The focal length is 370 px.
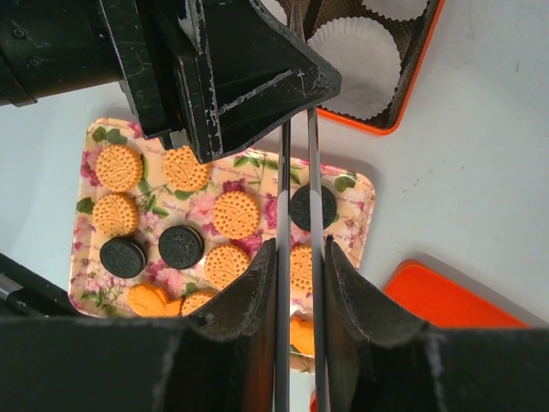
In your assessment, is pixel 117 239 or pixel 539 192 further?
pixel 117 239

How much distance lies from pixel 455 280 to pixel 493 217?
0.071 meters

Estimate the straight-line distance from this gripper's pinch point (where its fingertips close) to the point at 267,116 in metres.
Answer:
0.066

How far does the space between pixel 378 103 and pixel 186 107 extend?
235mm

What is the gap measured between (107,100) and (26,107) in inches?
3.68

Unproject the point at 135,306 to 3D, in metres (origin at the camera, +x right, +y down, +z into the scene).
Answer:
(-0.143, 0.105, 0.398)

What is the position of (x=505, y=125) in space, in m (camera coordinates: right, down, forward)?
(0.214, -0.074, 0.323)

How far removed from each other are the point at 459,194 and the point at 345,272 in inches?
11.17

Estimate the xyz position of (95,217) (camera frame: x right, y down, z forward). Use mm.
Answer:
(-185, 12, 400)

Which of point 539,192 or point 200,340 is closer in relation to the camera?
point 200,340

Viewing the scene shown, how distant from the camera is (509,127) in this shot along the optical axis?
323 mm

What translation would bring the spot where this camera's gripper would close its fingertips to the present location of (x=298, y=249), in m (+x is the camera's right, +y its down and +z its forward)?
(0.012, 0.026, 0.216)

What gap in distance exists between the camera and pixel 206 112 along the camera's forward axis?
14.1 cm

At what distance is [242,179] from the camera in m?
0.376

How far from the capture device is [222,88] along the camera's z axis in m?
0.155

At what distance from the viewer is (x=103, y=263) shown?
399 millimetres

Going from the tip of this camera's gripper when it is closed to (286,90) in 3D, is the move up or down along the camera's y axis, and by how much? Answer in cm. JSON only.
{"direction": "up", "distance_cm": 7.1}

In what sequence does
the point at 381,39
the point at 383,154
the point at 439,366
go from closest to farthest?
the point at 439,366 < the point at 381,39 < the point at 383,154

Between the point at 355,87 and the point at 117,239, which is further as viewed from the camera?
the point at 117,239

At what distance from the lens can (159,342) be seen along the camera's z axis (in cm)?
3.4

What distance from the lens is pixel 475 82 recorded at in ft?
1.062

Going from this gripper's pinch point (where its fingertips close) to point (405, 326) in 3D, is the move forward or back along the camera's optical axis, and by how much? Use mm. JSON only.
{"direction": "back", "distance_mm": 80}

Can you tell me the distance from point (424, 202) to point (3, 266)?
1.566 feet

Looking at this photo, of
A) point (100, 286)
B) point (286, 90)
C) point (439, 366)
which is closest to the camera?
point (439, 366)

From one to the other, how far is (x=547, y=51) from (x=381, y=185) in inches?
7.46

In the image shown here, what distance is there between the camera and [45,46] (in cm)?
12.8

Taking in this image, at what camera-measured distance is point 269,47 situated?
6.09 inches
